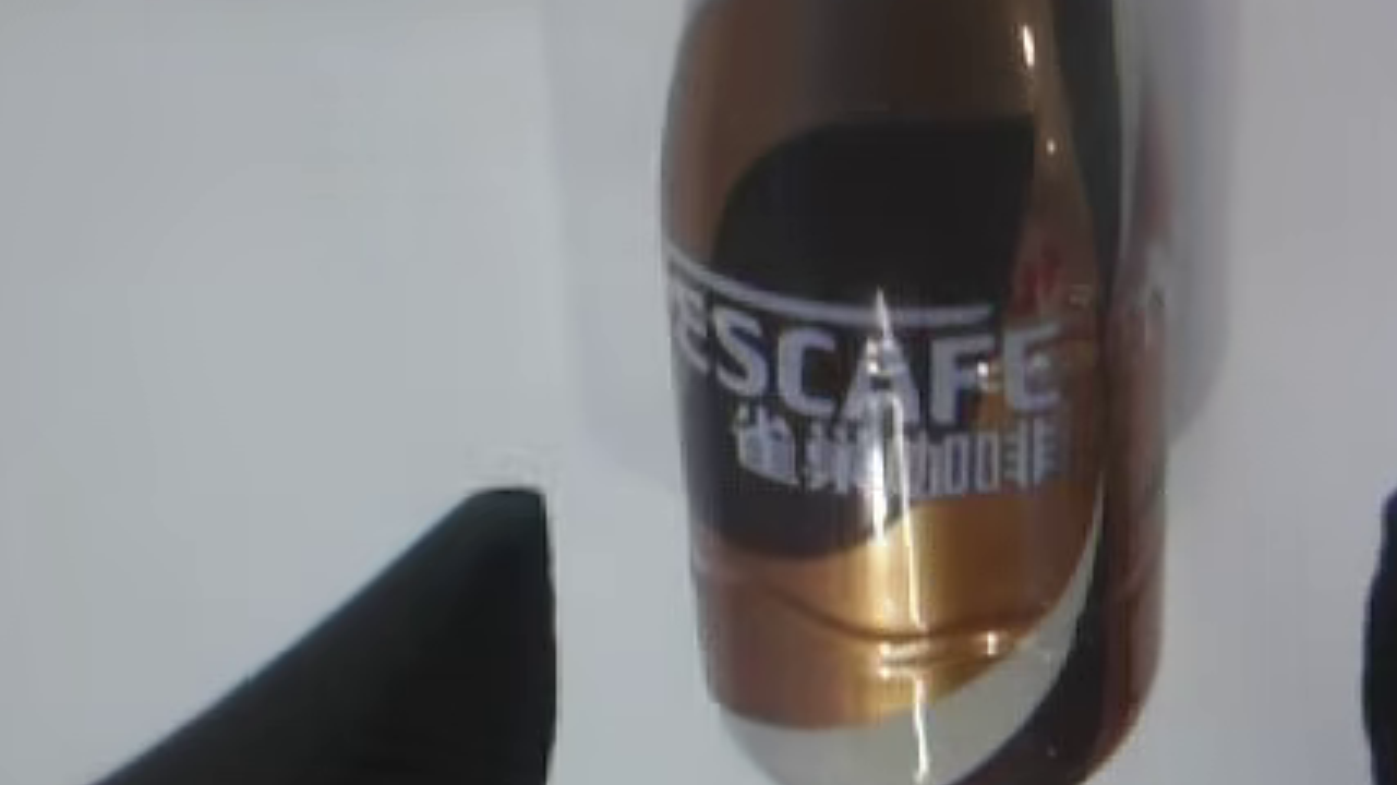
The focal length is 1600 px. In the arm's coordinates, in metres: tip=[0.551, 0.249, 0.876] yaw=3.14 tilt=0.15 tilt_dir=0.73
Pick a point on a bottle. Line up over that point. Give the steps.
Bottle: pixel (911, 184)
Going straight down, the gripper lands at: (1006, 313)
Error right in the picture: about -0.010 m
Error up in the picture: about 0.013 m
Picture right, in the arm's axes = (cos(yaw), sin(yaw)) = (cos(3.14), sin(3.14)) = (-1.000, 0.002)
Picture up, in the arm's axes = (-sin(yaw), cos(yaw)) = (-0.002, -1.000)
Move = error right * picture right + error up * picture up = -0.010 * (-1.000, 0.002) + 0.013 * (-0.002, -1.000) = (0.010, -0.013) m
Target = tip + move = (0.551, 0.249) + (0.010, -0.013) = (0.561, 0.236) m
Length of the move = sqrt(0.010^2 + (-0.013)^2) = 0.016 m
Lined up already (within 0.02 m)? 0.016 < 0.02, so yes
